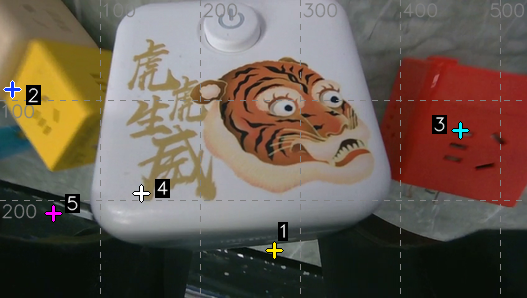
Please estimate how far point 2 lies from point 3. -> About 25.4 cm.
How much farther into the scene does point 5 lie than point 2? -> About 12.0 cm.
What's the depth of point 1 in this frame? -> About 24.1 cm.
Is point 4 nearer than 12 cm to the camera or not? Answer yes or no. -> Yes.
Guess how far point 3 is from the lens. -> About 12.0 cm.
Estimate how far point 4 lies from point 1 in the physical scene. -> About 20.0 cm.
